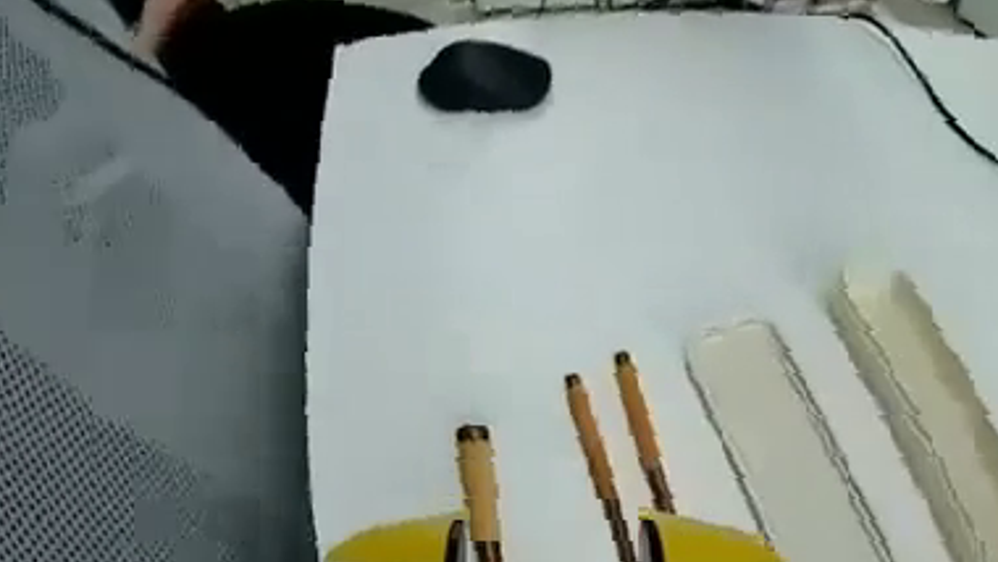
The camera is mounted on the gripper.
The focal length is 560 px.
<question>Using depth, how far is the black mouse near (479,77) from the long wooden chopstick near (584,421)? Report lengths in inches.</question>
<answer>Roughly 10.3 inches in a straight line.</answer>
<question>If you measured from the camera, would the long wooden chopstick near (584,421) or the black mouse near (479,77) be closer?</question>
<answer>Going with the long wooden chopstick.</answer>
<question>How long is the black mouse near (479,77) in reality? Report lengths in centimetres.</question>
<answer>My estimate is 9.7 centimetres.</answer>
